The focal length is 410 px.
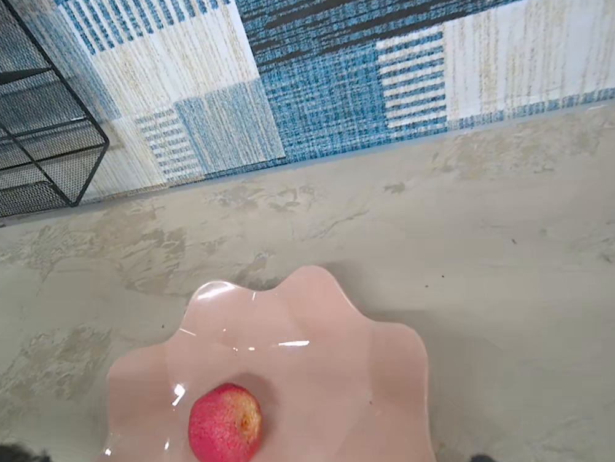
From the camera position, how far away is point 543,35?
0.472 metres

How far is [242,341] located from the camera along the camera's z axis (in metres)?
0.351

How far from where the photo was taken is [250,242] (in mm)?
479

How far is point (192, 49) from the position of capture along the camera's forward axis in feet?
1.669

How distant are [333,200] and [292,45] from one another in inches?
7.02

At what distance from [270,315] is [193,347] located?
0.071 meters

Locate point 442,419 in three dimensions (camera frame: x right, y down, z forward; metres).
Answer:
(0.092, 0.124, 0.299)

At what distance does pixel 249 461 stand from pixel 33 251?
19.96 inches

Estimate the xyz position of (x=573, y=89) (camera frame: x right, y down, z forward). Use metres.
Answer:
(0.290, -0.146, 0.504)

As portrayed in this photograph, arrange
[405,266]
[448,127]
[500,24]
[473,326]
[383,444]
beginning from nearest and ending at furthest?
[383,444] → [473,326] → [405,266] → [500,24] → [448,127]

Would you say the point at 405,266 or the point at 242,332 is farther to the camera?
the point at 405,266

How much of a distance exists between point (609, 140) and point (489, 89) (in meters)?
0.131

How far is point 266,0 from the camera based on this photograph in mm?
467

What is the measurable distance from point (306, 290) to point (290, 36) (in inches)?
11.78

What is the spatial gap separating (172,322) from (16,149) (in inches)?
16.66

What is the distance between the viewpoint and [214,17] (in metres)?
0.483

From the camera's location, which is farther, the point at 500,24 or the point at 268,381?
the point at 500,24

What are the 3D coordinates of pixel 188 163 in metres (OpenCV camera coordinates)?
(-0.183, -0.095, 0.619)

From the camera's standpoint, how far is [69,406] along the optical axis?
388mm

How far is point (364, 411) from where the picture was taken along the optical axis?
0.969 feet

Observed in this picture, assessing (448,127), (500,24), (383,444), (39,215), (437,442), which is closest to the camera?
(383,444)

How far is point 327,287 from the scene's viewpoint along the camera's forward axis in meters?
0.327
